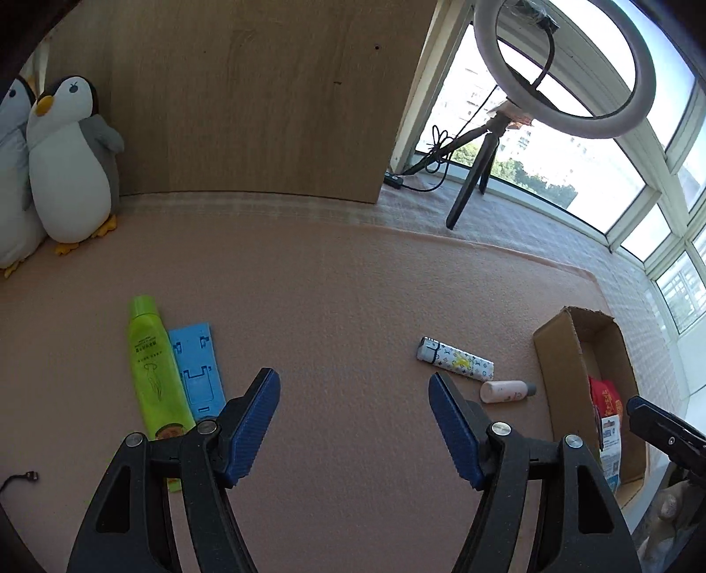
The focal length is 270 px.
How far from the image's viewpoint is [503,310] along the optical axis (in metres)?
0.304

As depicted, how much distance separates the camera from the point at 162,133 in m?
0.224

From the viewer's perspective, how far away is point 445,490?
0.571 feet

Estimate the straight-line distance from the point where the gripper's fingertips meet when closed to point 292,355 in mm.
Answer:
97

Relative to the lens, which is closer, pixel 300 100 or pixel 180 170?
pixel 300 100

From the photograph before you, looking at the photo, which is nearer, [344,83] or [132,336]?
[132,336]

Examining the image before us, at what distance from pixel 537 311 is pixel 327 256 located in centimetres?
29.6

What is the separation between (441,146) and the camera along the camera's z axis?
1.226 ft

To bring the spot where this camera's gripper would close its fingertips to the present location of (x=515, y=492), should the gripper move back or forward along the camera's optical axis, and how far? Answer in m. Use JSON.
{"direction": "back", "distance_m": 0.087}

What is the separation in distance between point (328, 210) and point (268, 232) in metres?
0.085

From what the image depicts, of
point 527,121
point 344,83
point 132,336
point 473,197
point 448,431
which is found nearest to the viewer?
point 448,431

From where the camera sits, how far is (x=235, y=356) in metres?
0.200

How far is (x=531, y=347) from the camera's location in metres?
0.282

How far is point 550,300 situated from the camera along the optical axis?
1.138ft

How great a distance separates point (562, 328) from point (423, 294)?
171mm

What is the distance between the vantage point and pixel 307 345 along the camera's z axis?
221 mm

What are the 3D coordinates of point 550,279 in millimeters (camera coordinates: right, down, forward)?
(339, -37, 380)

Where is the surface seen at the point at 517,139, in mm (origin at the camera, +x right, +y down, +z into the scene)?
(353, -349, 433)

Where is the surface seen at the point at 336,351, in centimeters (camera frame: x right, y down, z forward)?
(-1.5, 4.3, 22.5)

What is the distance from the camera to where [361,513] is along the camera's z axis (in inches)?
6.08

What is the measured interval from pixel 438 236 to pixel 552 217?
48.2cm

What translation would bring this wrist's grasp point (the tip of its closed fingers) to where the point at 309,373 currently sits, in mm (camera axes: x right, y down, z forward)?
(-36, 23, 78)

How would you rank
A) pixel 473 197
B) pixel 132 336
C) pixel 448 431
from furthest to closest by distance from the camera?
pixel 473 197
pixel 132 336
pixel 448 431

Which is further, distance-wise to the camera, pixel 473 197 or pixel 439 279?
pixel 473 197

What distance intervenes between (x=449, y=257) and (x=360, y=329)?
168 millimetres

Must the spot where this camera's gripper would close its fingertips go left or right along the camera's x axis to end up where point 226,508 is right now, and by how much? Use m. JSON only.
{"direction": "left", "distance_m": 0.029}

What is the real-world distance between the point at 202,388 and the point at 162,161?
0.290m
